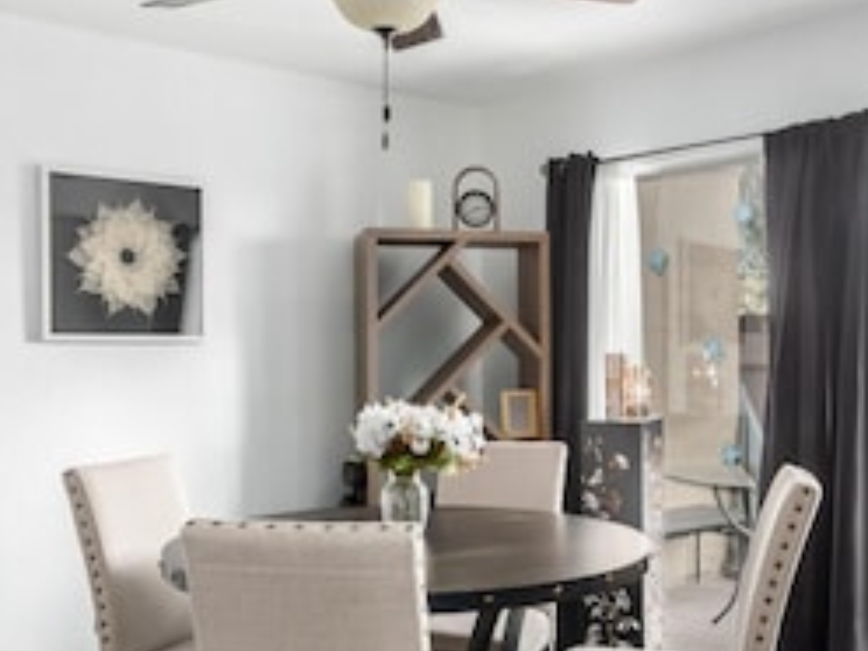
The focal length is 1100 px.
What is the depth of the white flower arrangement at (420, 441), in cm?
280.5
